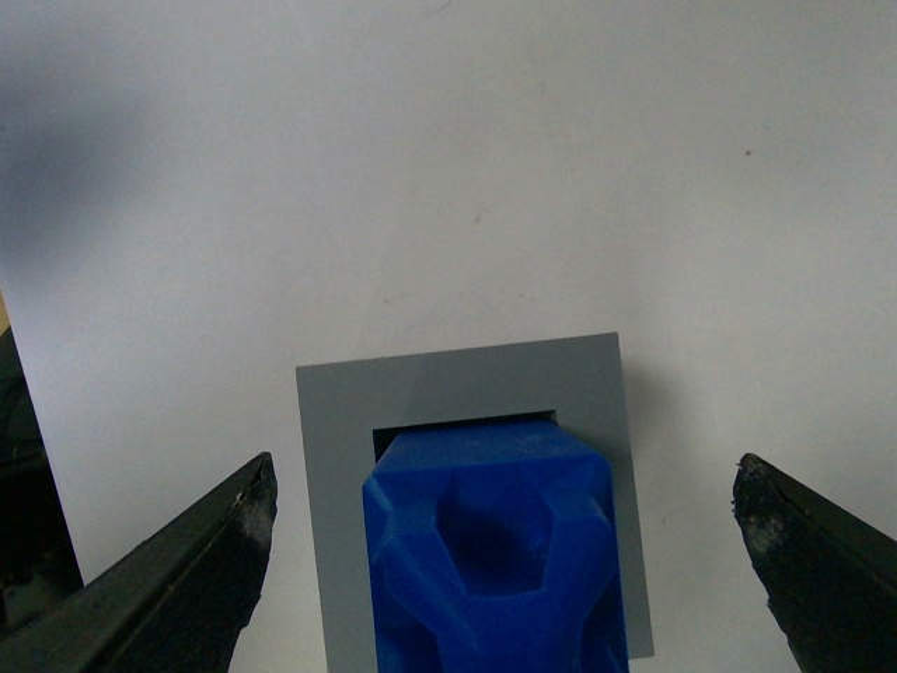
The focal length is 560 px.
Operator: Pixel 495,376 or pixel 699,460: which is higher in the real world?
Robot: Pixel 495,376.
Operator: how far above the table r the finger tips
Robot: Approximately 0.134 m.
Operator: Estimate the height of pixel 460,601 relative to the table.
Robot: Approximately 0.158 m.
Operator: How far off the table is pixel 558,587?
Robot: Approximately 0.157 m.
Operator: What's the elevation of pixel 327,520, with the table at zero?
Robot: Approximately 0.079 m.
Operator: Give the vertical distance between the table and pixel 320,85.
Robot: Approximately 0.000 m.
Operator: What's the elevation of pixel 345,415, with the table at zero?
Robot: Approximately 0.082 m.
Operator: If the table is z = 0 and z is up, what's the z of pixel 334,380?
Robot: Approximately 0.083 m.
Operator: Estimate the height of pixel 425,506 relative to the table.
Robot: Approximately 0.144 m.
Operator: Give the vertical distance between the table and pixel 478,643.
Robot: Approximately 0.160 m.
